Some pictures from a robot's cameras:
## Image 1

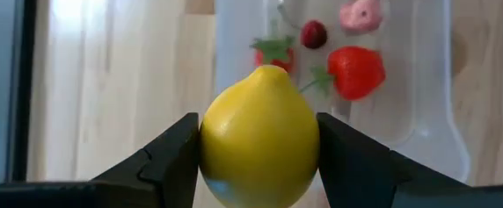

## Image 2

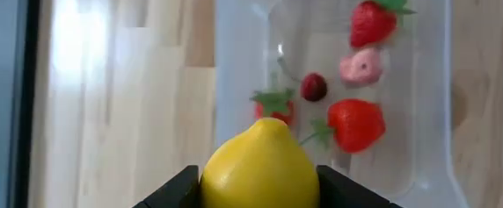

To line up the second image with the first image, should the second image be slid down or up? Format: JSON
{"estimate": "up"}

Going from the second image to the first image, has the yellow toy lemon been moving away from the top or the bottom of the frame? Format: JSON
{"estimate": "the bottom"}

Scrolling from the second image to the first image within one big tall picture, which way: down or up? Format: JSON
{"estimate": "down"}

